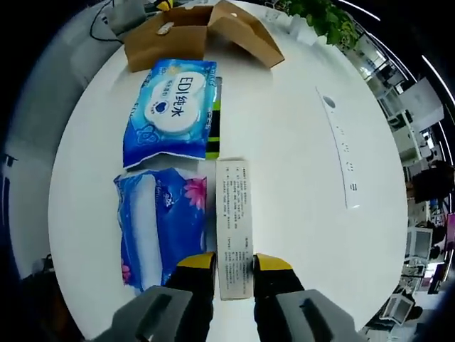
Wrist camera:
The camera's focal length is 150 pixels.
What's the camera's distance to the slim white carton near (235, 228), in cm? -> Looks like 11 centimeters.
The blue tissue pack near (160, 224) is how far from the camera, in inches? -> It's about 4 inches away.
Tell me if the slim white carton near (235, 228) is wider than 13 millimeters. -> Yes
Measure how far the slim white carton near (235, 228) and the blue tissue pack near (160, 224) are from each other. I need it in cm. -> Straight line: 6 centimeters.
